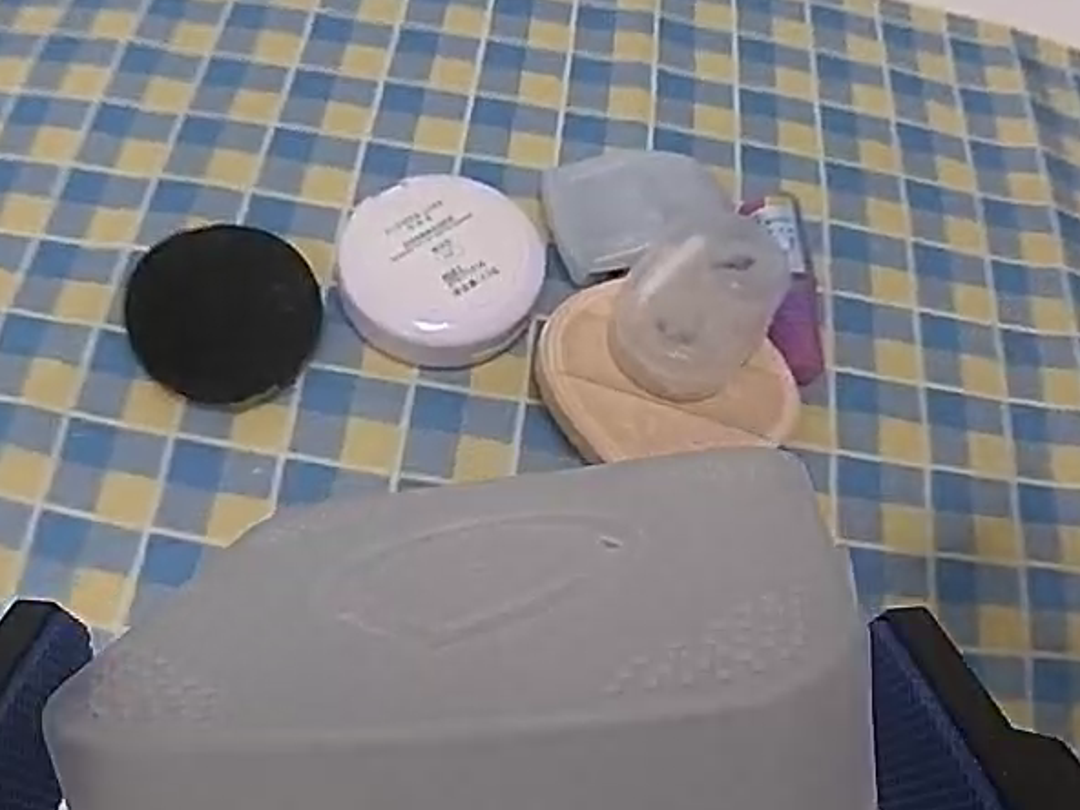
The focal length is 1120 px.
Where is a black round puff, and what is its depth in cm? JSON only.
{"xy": [225, 320], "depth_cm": 29.2}
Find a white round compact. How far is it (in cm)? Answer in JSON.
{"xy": [438, 259], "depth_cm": 30.0}
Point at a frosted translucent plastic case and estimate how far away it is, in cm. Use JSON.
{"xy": [471, 717], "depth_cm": 9.2}
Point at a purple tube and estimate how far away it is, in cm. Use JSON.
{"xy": [789, 305], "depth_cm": 30.3}
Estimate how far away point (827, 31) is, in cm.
39.2
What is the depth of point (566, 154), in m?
0.347
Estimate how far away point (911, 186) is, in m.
0.355
